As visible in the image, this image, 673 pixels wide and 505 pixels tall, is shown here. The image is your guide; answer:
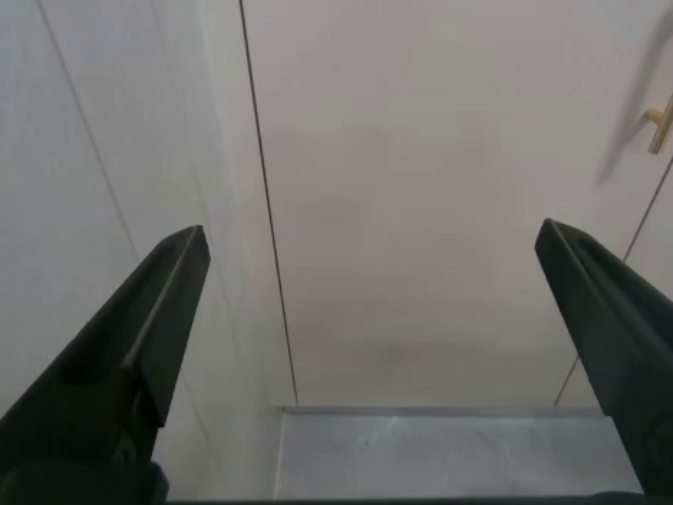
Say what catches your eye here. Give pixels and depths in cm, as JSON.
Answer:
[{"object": "door", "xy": [428, 211], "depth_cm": 57.1}]

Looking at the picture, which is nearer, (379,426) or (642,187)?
(642,187)

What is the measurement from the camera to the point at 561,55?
46.1 centimetres

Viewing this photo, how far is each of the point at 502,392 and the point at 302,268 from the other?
446mm

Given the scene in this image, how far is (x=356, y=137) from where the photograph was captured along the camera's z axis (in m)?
0.51

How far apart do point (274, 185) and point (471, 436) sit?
54.7 centimetres

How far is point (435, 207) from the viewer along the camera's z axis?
568 millimetres

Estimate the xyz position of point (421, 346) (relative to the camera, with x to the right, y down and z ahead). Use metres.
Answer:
(0.132, 0.147, 0.728)

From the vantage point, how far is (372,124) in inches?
19.77

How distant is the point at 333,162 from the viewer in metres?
0.53

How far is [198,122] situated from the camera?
1.491 feet

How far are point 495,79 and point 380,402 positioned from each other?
566mm

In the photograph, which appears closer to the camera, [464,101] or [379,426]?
[464,101]

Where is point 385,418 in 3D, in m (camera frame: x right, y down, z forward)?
(0.085, 0.290, 0.813)

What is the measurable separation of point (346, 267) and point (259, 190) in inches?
6.24

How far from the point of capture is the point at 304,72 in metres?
0.47

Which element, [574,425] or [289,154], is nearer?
[289,154]

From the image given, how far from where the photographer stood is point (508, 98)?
1.593ft
